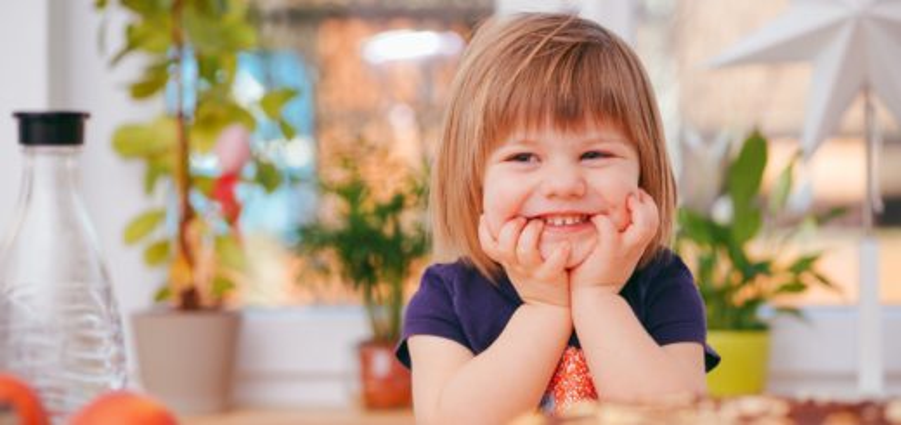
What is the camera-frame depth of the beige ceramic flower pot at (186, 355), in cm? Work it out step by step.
Opposite edges: (132, 322), (240, 322)
Real size across the line of sight ≈ 11.3 cm
Size in pixels = 240 − 132 = 108 px
Focal length ≈ 1700 px
Depth = focal length × real size ÷ size in pixels = 1700 × 11.3 ÷ 108 = 177.9 cm
